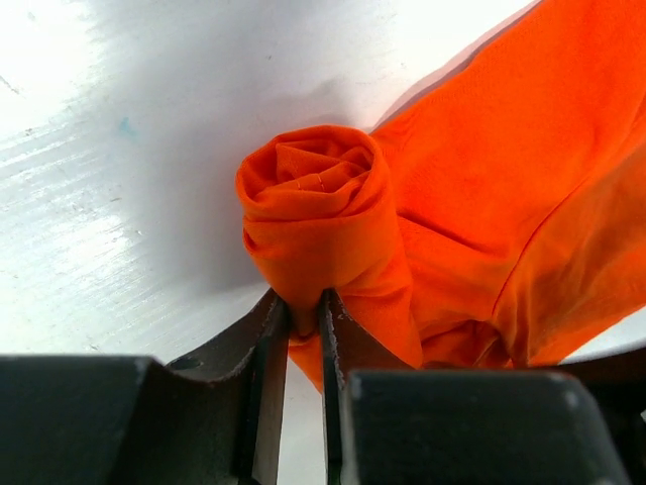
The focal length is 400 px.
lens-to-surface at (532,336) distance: 0.217 m
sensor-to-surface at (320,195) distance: 0.120 m
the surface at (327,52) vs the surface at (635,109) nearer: the surface at (327,52)
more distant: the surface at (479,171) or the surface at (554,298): the surface at (554,298)
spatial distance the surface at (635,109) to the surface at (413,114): 0.106 m
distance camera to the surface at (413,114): 0.141 m
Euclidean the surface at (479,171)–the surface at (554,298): 0.099 m
